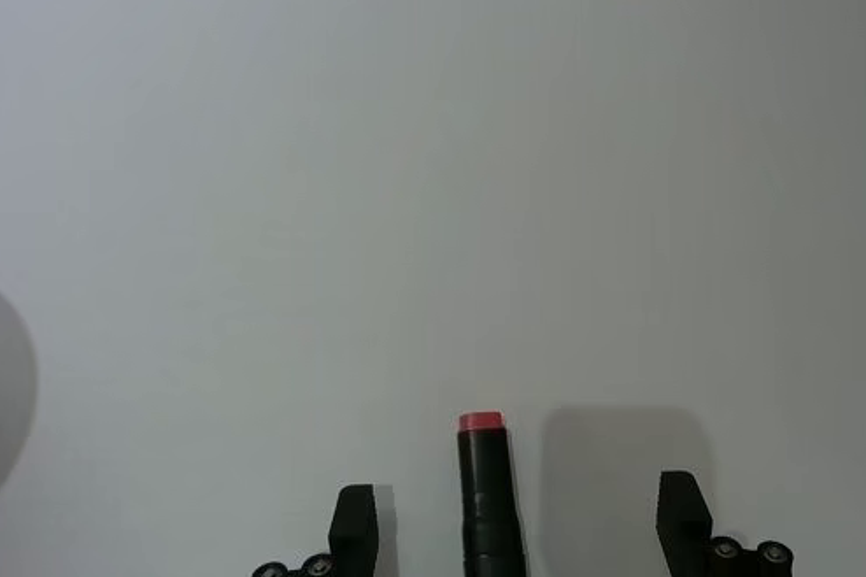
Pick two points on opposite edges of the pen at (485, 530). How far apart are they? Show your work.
Actual span ≈ 1.5 cm
Endpoints: (463, 532), (519, 527)
Span in the image = sqrt((519 - 463)^2 + (532 - 527)^2) = 56 px
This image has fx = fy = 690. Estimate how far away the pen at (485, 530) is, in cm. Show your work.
Distance from the camera = focal length * actual span / span in the image = 690 * 1.5 / 56 = 18.5 cm
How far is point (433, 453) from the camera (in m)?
0.21
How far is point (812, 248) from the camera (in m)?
0.25
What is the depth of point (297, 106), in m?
0.25
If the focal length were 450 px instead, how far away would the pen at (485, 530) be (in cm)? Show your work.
Distance from the camera = focal length * actual span / span in the image = 450 * 1.5 / 56 = 12.1 cm
